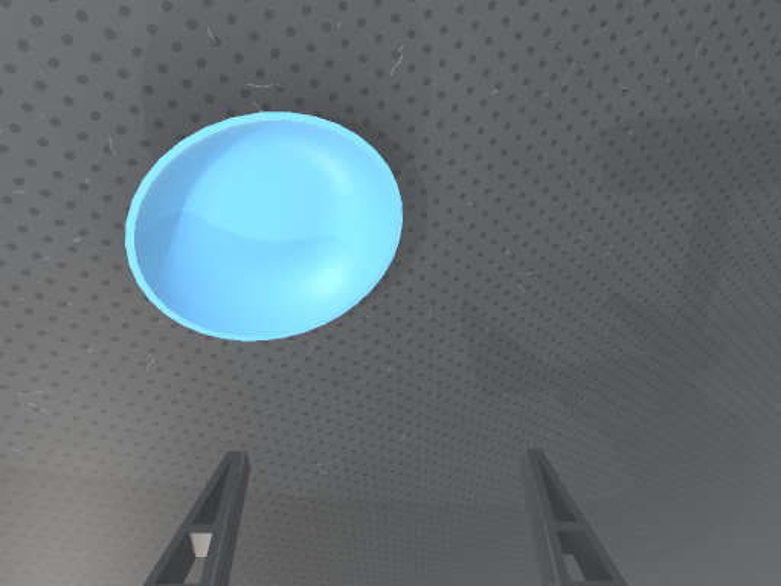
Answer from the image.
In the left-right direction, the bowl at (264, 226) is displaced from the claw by 5 centimeters to the left.
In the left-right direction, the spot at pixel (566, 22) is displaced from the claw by 8 centimeters to the right.
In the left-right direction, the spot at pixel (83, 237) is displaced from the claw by 12 centimeters to the left.
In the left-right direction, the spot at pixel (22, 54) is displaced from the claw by 12 centimeters to the left.
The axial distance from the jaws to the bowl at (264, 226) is 14 centimeters.
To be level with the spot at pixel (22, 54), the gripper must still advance 12 centimeters.
